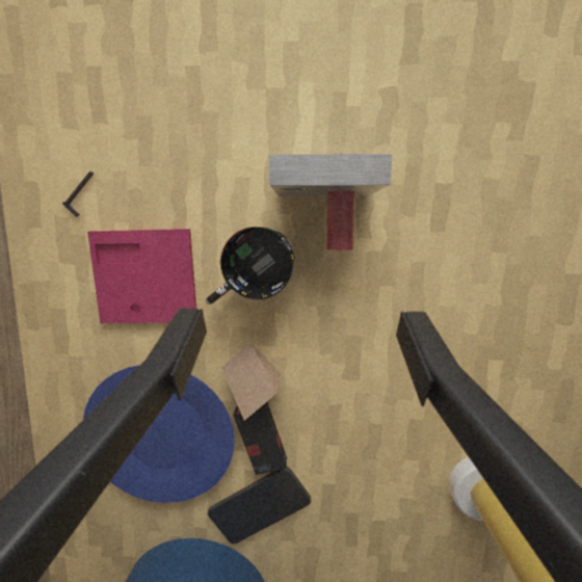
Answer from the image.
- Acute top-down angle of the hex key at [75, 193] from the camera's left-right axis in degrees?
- 45°.
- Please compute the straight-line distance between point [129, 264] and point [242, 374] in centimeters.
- 19.9 cm.
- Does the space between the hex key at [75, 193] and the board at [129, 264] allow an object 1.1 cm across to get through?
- Yes.
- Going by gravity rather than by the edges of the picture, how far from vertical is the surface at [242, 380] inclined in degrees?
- 48°.
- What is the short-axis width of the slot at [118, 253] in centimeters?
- 2.5 cm.
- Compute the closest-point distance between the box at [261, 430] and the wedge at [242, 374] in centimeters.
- 0.6 cm.
